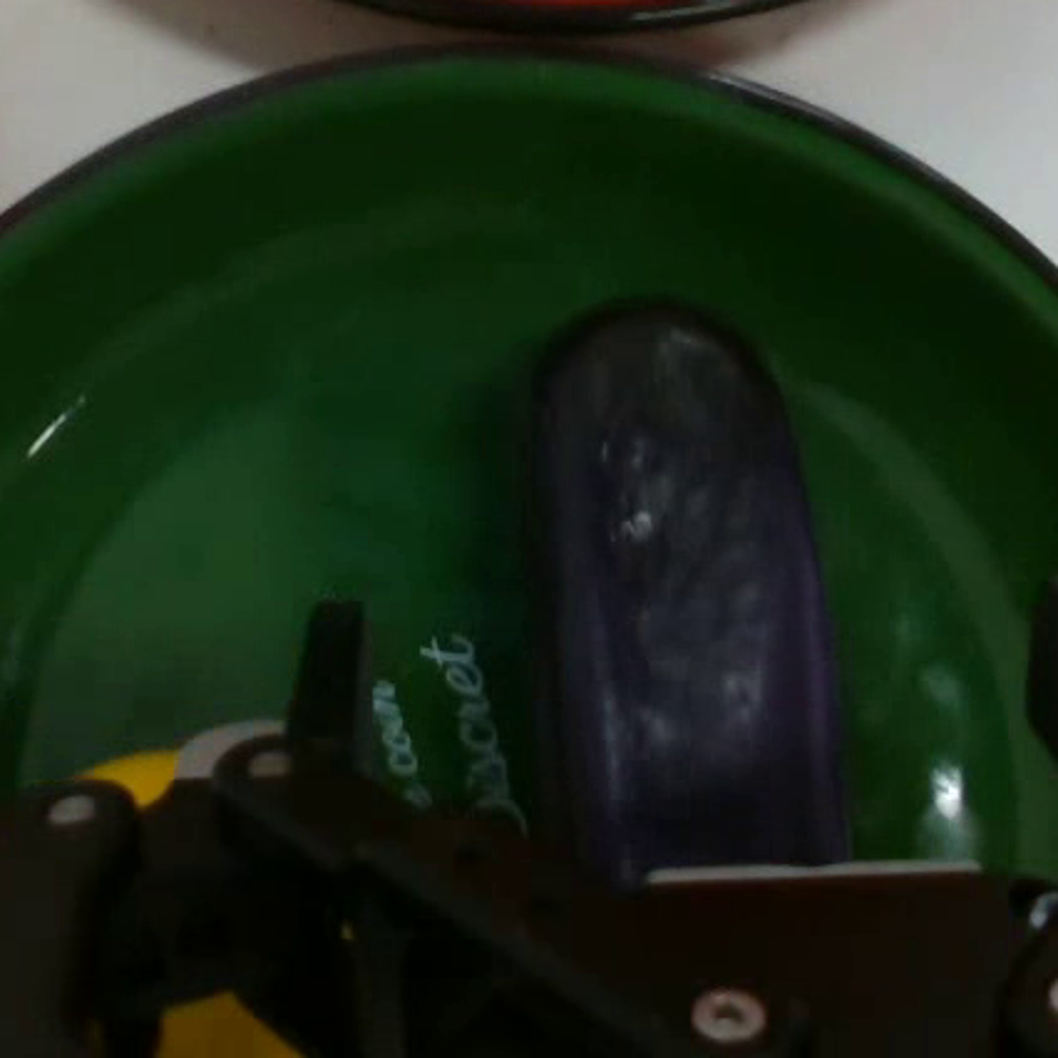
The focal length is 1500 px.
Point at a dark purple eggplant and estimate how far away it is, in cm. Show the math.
Position in the image: (691, 753)
Opposite edges: (544, 602), (821, 584)
Size in pixels = √((821 − 544)² + (602 − 584)²) = 278 px
True size ≈ 3.7 cm
Distance = focal length × true size / size in pixels = 1500 × 3.7 / 278 = 20.0 cm
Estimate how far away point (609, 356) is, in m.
0.212
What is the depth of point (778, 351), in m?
0.242
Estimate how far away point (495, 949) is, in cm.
10.4
